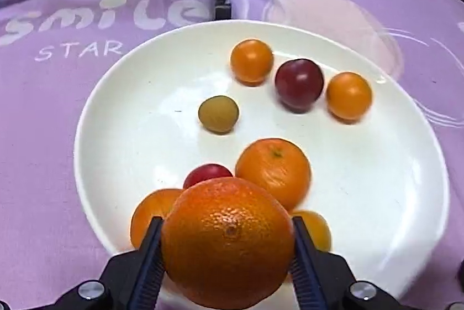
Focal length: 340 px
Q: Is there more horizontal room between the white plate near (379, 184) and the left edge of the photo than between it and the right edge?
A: yes
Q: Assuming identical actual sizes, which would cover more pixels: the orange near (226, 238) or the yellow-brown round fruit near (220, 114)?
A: the orange
